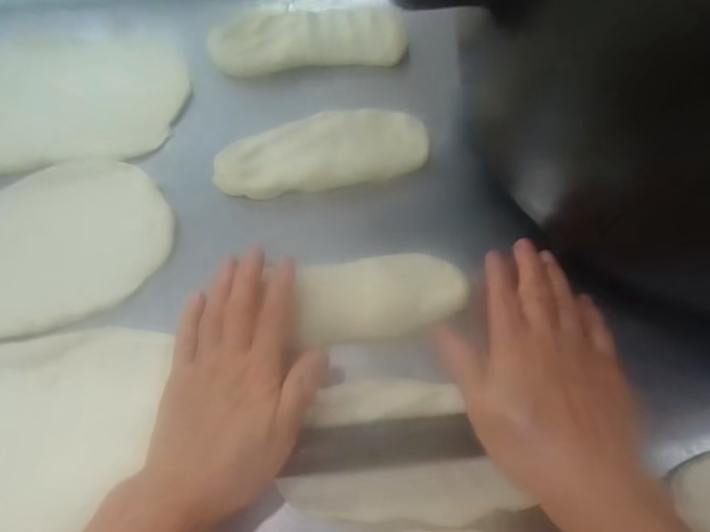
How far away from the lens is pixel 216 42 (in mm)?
426

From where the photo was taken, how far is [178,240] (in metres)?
0.384

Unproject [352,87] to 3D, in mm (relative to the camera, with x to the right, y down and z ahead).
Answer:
(-3, -153, 435)

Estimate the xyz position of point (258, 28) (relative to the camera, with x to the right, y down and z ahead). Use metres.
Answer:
(-0.082, -0.204, 0.435)

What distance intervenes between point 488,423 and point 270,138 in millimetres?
262

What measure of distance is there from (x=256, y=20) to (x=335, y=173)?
0.545 ft

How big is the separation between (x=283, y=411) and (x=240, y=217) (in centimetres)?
16.0

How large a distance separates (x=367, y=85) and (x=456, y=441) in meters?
0.295

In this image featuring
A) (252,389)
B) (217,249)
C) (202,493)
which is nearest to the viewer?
(202,493)

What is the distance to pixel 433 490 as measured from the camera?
302 millimetres

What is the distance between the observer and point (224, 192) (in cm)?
38.7

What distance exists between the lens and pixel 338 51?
1.428ft

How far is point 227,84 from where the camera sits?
423 millimetres

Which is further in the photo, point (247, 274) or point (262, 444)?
point (247, 274)

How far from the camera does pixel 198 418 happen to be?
27.9 centimetres

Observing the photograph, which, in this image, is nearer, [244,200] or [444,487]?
[444,487]

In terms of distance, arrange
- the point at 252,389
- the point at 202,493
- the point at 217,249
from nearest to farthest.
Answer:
1. the point at 202,493
2. the point at 252,389
3. the point at 217,249

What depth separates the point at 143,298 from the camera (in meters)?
0.365

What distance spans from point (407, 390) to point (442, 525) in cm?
7.9

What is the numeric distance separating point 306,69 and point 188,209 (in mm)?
159

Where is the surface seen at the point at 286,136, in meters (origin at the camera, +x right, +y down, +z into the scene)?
(-0.054, -0.101, 0.397)

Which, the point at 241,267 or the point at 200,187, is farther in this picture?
the point at 200,187

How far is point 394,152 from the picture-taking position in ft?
1.288
